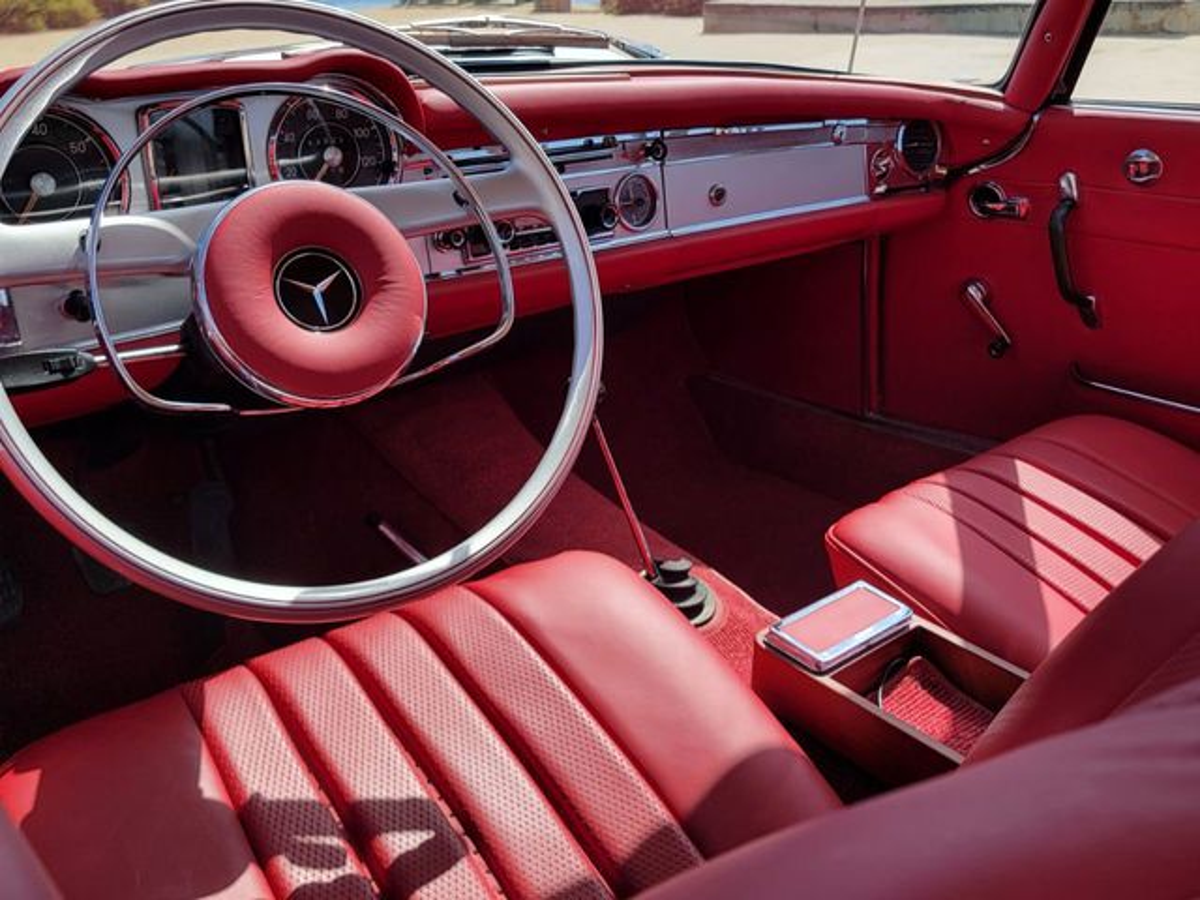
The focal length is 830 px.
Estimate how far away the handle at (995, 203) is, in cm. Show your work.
Opposite edges: (968, 199), (1028, 201)
Real size ≈ 8.7 cm
Size in pixels = √((1028 - 968)² + (201 - 199)²) = 60 px
Distance from the camera = focal length · real size / size in pixels = 830 · 8.7 / 60 = 120.3 cm
